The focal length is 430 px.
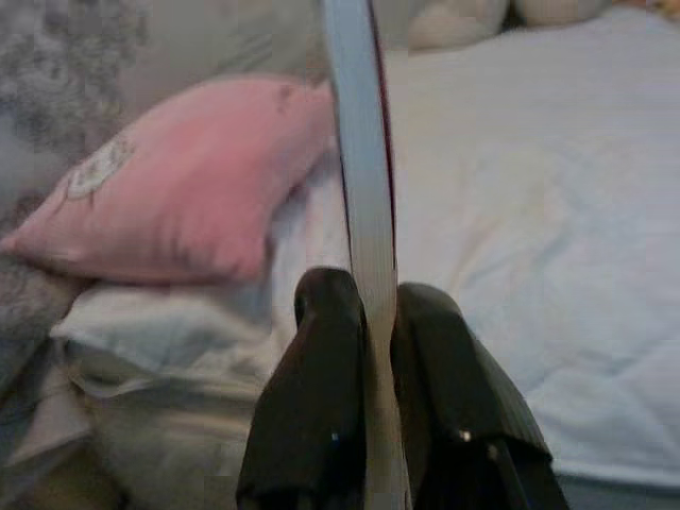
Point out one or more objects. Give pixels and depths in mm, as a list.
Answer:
- thin flat book (361,190): 83 mm

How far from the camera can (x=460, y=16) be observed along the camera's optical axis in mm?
1024

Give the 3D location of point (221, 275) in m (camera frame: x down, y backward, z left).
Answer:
(0.019, -0.382, 0.108)

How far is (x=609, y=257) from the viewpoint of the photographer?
339 millimetres

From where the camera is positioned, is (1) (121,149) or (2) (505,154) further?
(2) (505,154)

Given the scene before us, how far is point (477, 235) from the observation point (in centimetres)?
39.6

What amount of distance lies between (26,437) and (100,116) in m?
0.379

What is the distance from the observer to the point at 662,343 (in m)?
0.275

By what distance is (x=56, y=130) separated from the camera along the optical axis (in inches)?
19.94

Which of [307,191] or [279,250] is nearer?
[279,250]

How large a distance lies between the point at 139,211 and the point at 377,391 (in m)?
0.359

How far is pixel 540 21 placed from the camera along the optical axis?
3.365ft

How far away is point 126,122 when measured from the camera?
22.68 inches

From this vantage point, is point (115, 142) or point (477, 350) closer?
point (477, 350)

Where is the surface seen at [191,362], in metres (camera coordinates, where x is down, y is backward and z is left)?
(0.103, -0.409, 0.144)

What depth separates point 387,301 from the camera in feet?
0.284

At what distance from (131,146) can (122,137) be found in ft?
0.095

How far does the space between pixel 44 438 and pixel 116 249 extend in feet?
0.706
